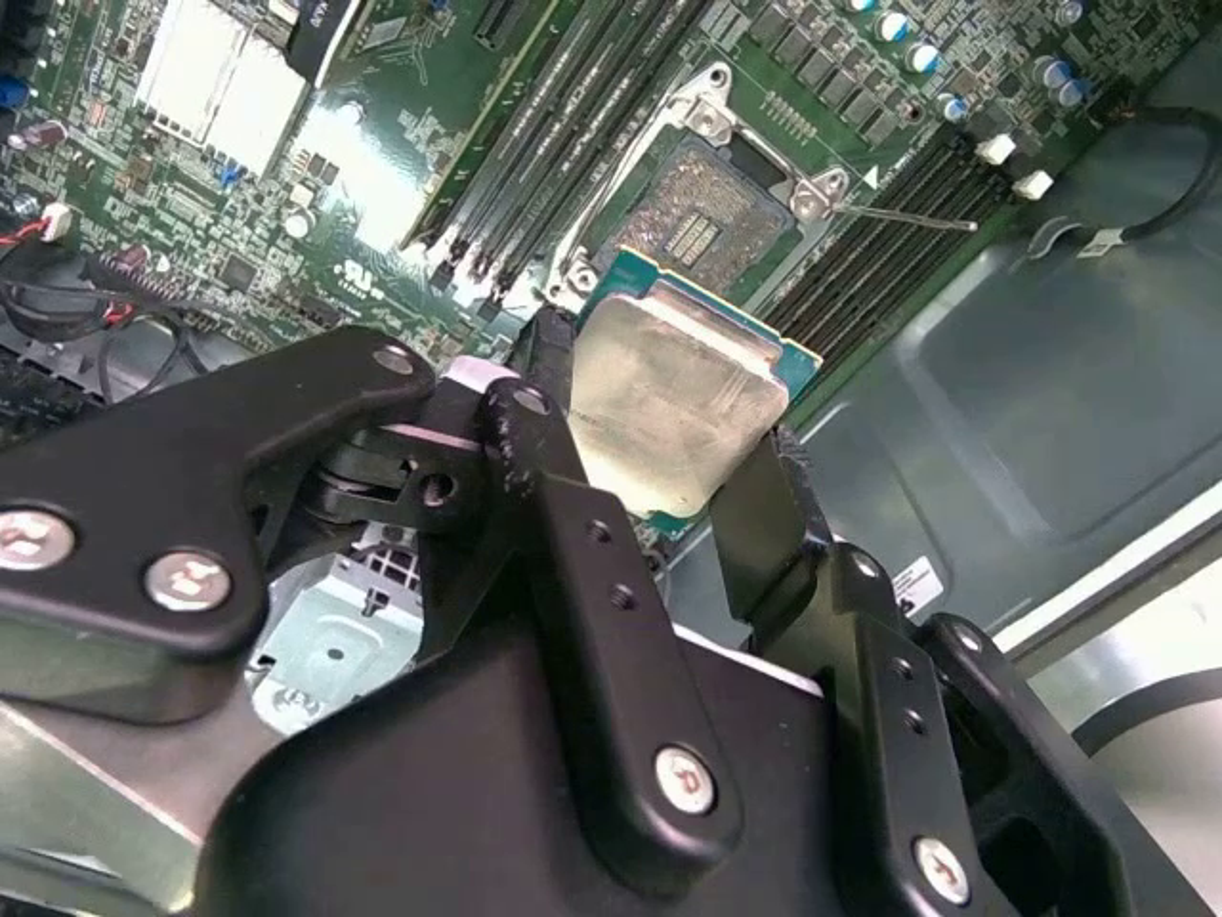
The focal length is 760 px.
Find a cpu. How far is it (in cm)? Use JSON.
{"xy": [678, 402], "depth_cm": 14.5}
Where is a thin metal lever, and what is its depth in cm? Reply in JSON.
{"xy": [928, 222], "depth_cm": 27.4}
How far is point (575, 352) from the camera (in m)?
0.14
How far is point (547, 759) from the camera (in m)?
0.07
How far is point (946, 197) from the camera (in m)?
0.27
